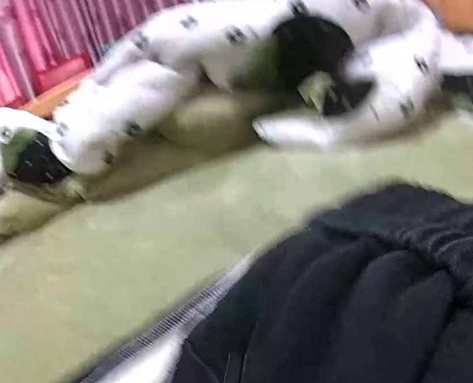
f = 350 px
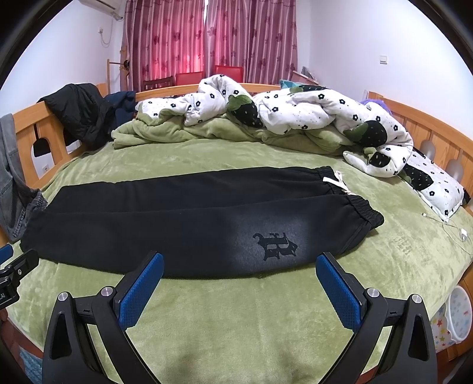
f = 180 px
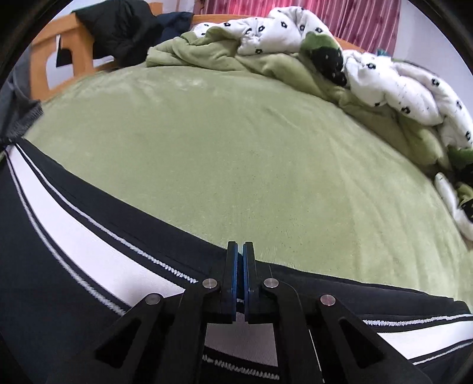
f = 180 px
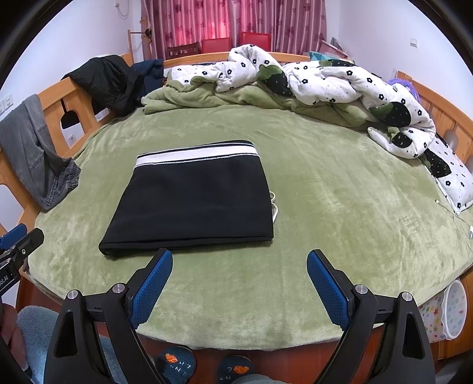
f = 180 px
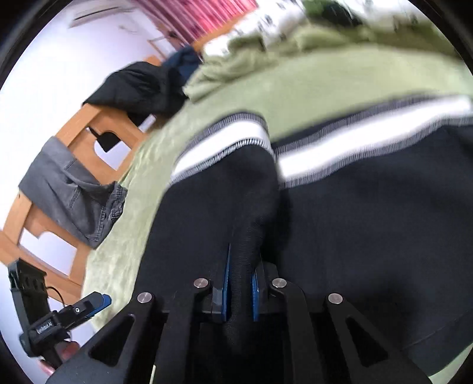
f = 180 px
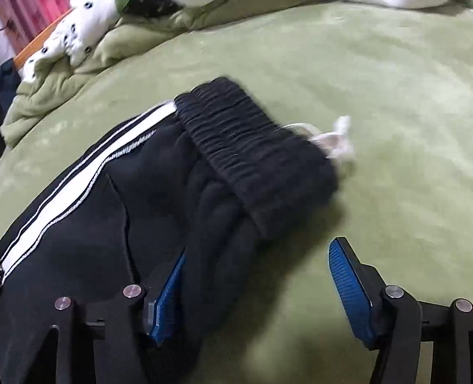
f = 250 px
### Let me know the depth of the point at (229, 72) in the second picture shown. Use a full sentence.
In camera coordinates, the point at (229, 72) in the second picture shown has a depth of 1.819 metres.

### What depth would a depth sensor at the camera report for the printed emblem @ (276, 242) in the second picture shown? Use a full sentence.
Measured from the camera, the printed emblem @ (276, 242) in the second picture shown is 0.297 metres away.

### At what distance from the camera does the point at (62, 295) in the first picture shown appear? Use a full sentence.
Along the camera's viewing axis, the point at (62, 295) in the first picture shown is 0.388 metres out.

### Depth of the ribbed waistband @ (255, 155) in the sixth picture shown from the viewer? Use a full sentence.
The depth of the ribbed waistband @ (255, 155) in the sixth picture shown is 0.127 metres.

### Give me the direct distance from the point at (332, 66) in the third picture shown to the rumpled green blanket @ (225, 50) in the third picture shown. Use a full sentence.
The point at (332, 66) in the third picture shown and the rumpled green blanket @ (225, 50) in the third picture shown sit about 0.342 metres from each other.

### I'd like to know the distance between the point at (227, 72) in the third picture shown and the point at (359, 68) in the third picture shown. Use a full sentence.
The 3D distance between the point at (227, 72) in the third picture shown and the point at (359, 68) in the third picture shown comes to 0.378 metres.

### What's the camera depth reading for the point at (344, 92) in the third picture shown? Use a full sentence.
The depth of the point at (344, 92) in the third picture shown is 0.373 metres.

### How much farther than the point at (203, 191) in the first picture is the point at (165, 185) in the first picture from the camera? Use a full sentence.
Depth-wise, the point at (165, 185) in the first picture exceeds the point at (203, 191) in the first picture by 0.086 metres.

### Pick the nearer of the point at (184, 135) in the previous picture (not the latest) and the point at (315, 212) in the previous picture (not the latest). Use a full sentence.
Between the point at (184, 135) in the previous picture (not the latest) and the point at (315, 212) in the previous picture (not the latest), the lens is nearest to the point at (315, 212) in the previous picture (not the latest).

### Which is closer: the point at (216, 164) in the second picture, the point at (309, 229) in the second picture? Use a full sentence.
Measured from the camera, the closer of the point at (216, 164) in the second picture and the point at (309, 229) in the second picture is the point at (309, 229) in the second picture.

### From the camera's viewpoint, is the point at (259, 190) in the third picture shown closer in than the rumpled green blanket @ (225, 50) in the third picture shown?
Yes

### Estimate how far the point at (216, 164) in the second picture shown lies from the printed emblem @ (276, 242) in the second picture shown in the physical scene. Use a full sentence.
Measured in 3D, the distance from the printed emblem @ (276, 242) in the second picture shown to the point at (216, 164) in the second picture shown is 0.376 metres.

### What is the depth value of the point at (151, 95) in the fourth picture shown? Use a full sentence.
The distance between the lens and the point at (151, 95) in the fourth picture shown is 0.780 metres.

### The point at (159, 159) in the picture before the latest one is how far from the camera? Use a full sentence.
The camera depth at the point at (159, 159) in the picture before the latest one is 0.516 metres.

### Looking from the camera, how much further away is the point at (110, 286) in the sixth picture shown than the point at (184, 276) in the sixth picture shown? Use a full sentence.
Compared with the point at (184, 276) in the sixth picture shown, the point at (110, 286) in the sixth picture shown is farther from the lens by 0.038 metres.

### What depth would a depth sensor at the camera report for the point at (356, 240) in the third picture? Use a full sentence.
The distance between the camera and the point at (356, 240) in the third picture comes out to 0.146 metres.

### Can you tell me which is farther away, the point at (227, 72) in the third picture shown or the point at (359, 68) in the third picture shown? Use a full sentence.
Between the point at (227, 72) in the third picture shown and the point at (359, 68) in the third picture shown, the object deeper in the scene is the point at (227, 72) in the third picture shown.

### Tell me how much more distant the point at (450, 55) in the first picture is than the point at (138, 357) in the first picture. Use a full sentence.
Subtracting the depth of the point at (138, 357) in the first picture from that of the point at (450, 55) in the first picture gives 0.417 metres.

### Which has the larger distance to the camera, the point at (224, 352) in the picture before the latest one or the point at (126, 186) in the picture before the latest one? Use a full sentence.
As for the point at (224, 352) in the picture before the latest one and the point at (126, 186) in the picture before the latest one, the farther away is the point at (126, 186) in the picture before the latest one.

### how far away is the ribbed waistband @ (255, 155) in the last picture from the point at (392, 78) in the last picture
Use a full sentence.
The estimated distance from the ribbed waistband @ (255, 155) in the last picture to the point at (392, 78) in the last picture is 0.189 metres.

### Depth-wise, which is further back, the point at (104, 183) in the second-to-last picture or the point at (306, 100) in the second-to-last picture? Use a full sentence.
Of the pair the point at (104, 183) in the second-to-last picture and the point at (306, 100) in the second-to-last picture, the one farther out is the point at (104, 183) in the second-to-last picture.

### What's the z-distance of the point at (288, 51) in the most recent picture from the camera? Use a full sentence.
Measured from the camera, the point at (288, 51) in the most recent picture is 0.301 metres away.

